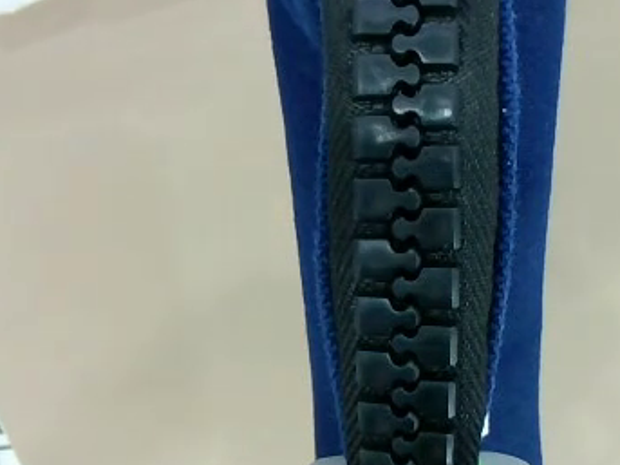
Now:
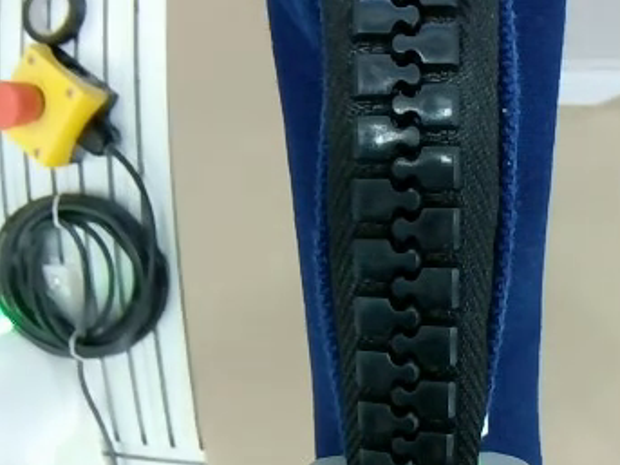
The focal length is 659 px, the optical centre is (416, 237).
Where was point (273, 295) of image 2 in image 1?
[3, 241]
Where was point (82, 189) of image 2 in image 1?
out of view
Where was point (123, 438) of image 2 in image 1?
out of view
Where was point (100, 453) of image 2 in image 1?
out of view
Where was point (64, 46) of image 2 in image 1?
out of view
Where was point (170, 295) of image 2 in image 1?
out of view
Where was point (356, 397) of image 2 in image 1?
on the gripper
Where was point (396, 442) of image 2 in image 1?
on the gripper
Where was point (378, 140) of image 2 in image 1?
moved
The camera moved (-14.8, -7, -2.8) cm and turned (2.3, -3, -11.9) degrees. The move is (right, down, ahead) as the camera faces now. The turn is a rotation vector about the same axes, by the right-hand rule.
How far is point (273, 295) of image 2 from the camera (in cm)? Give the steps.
In image 1: (3, 241)
Lens distortion: too large to triangulate
Estimated depth ≈ 39.9 cm
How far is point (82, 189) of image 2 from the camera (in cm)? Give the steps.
In image 1: out of view, so can't triangulate
Estimated depth ≈ 52.6 cm
